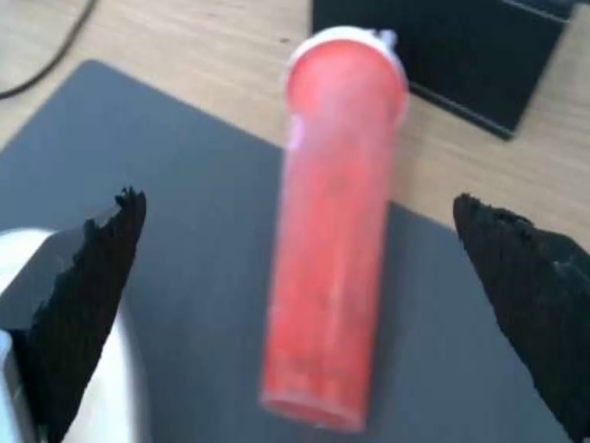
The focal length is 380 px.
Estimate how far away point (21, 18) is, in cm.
43.4
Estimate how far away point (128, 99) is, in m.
0.360
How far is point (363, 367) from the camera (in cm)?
19.8
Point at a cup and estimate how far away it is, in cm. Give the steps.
Pixel: (332, 238)
Edge pixels: (277, 219), (386, 233)
Size in the image = sqrt((386 - 277)^2 + (233 - 219)^2) = 110 px
Physical size ≈ 6.6 cm
Depth = focal length * physical size / size in the image = 380 * 6.6 / 110 = 22.8 cm
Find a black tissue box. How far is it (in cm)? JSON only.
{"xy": [458, 19], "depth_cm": 28.8}
